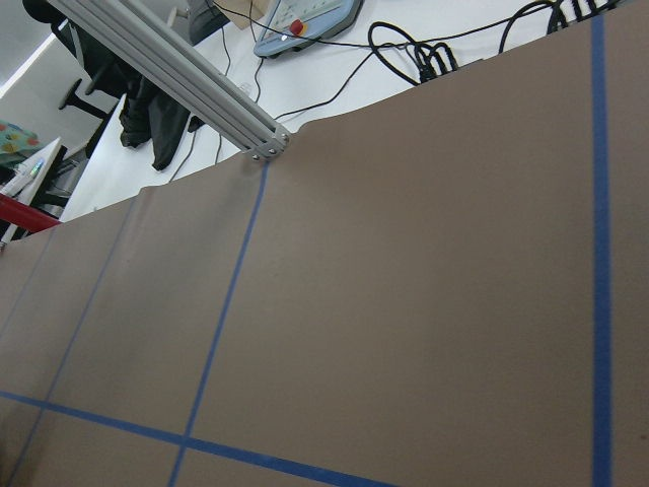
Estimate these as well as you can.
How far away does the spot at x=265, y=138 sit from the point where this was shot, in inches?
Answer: 24.3in.
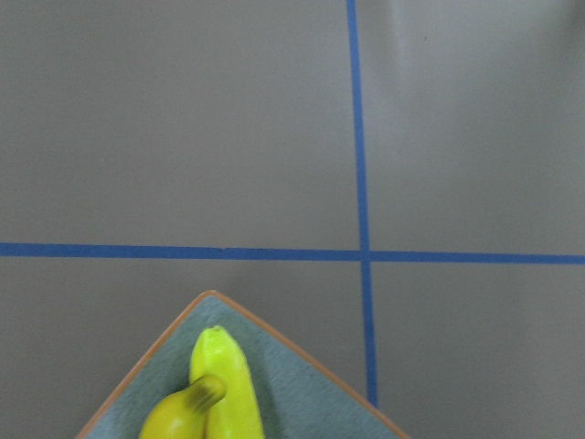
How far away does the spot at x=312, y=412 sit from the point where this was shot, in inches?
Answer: 13.3in.
